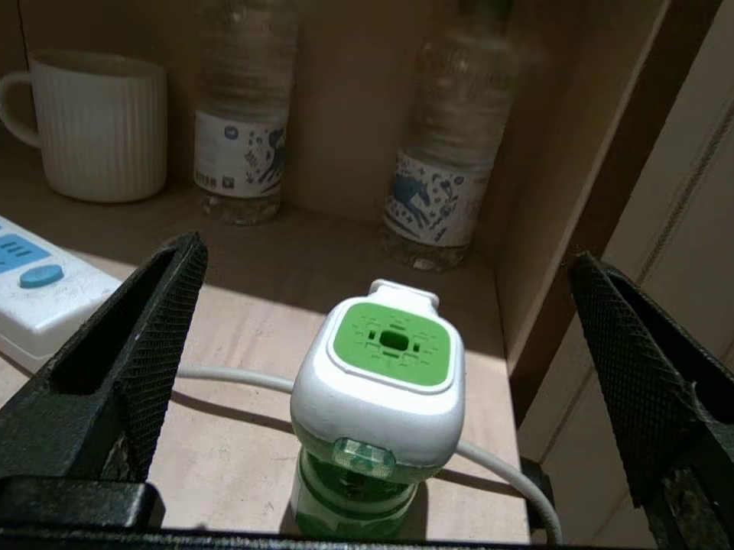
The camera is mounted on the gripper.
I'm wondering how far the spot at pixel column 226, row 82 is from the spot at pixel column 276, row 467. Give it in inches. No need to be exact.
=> 10
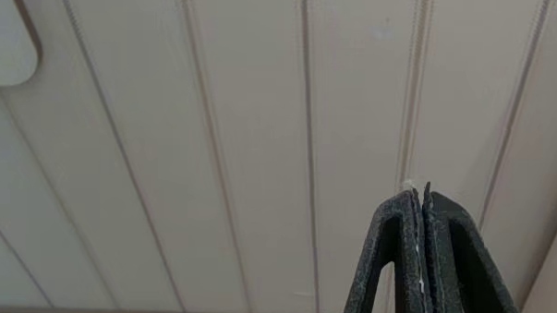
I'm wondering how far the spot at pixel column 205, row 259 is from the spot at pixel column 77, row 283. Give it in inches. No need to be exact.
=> 9
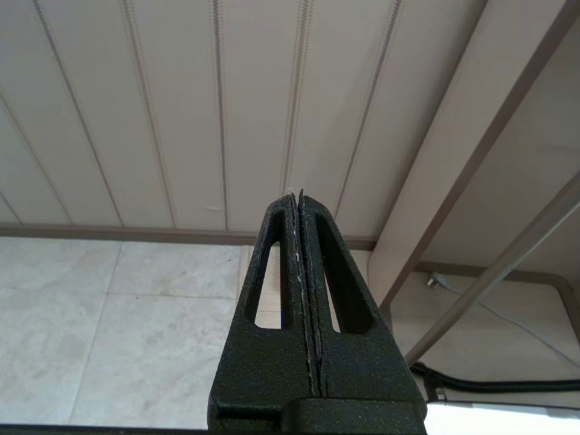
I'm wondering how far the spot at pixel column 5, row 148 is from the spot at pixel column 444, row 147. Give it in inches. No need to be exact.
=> 30
